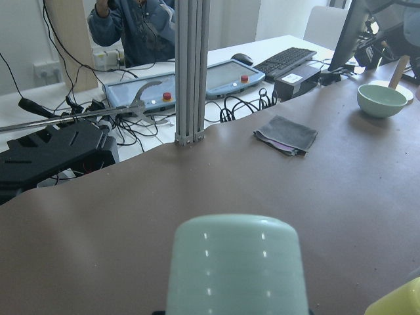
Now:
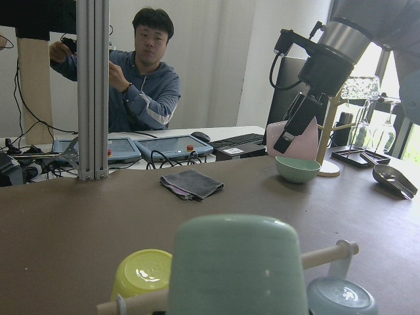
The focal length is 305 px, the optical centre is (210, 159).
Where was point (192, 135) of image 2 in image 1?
[235, 59]
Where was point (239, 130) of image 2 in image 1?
[275, 44]
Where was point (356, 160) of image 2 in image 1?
out of view
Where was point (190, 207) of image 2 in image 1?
[299, 163]
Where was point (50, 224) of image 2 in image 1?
[189, 205]
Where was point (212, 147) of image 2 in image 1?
[264, 74]
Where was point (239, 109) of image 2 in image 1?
[260, 12]
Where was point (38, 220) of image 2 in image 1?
[174, 201]
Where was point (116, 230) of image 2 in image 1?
[251, 203]
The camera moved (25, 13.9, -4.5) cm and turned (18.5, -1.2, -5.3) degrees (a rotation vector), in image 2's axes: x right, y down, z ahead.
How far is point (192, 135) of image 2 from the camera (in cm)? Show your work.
Match in image 1: (235, 59)
Lens distortion: small
Corrected for the turn = (235, 59) rotated by (-18.5, 1.2, 5.3) degrees = (244, 163)
Shift in x = 244 − 192 = 52 px
Pixels from centre = 244 − 210 = 34 px
Depth = (focal length × move right − pixels from centre × move ahead) / shift = (305 × 25 − 34 × (-4.5)) / 52 = (7625 − (-153)) / 52 = 7778 / 52 = 149.6 cm
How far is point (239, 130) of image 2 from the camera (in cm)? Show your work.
Match in image 1: (275, 44)
Lens distortion: small
Corrected for the turn = (275, 44) rotated by (-18.5, 1.2, 5.3) degrees = (283, 153)
Shift in x = 283 − 239 = 44 px
Pixels from centre = 283 − 210 = 73 px
Depth = (focal length × move right − pixels from centre × move ahead) / shift = (305 × 25 − 73 × (-4.5)) / 44 = (7625 − (-328.5)) / 44 = 7953.5 / 44 = 180.8 cm
